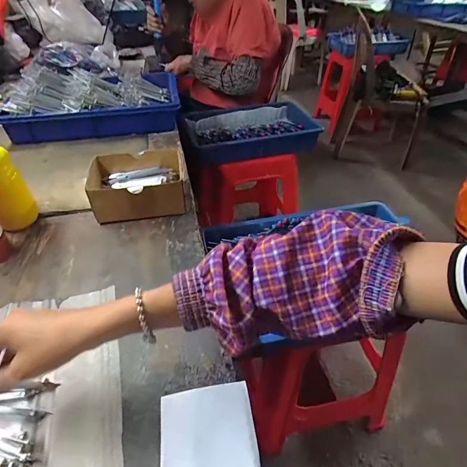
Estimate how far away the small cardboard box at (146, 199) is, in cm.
63.7
